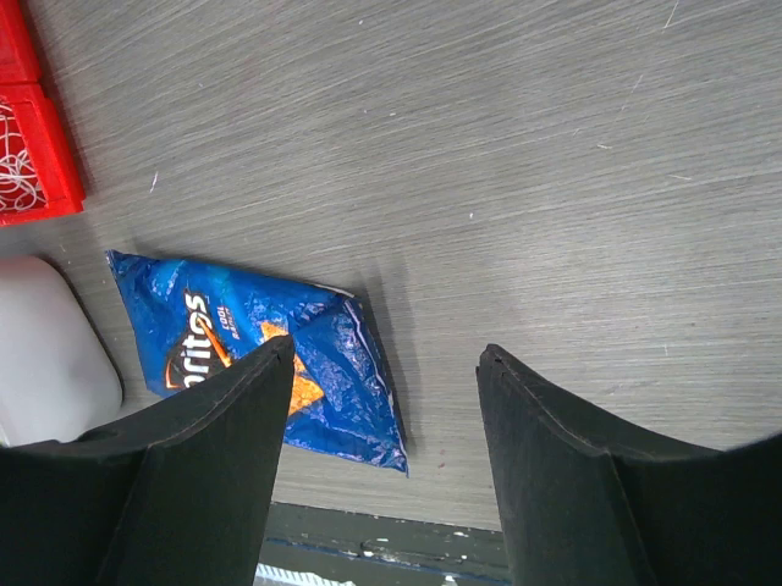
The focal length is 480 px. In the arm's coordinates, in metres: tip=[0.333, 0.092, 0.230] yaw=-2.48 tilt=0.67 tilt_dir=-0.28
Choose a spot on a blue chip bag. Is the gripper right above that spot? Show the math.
Blue chip bag: at (199, 314)
Where the gripper would land: (517, 225)
Gap right in the image ≈ -0.284 m
Gap up in the image ≈ -0.109 m
Image right, in the arm's axes = (cos(yaw), sin(yaw)) = (cos(-2.48), sin(-2.48)) = (-0.789, -0.614)
Image up, in the arm's axes = (-sin(yaw), cos(yaw)) = (0.614, -0.789)
Move = gap right × image right + gap up × image up = -0.284 × (-0.789, -0.614) + (-0.109) × (0.614, -0.789) = (0.157, 0.260) m
New position = tip + move = (0.333, 0.092) + (0.157, 0.260) = (0.490, 0.352) m
Length of the move = √(0.157² + 0.260²) = 0.304 m
Lined up (within 0.02 m)? 0.304 ≥ 0.02, so no
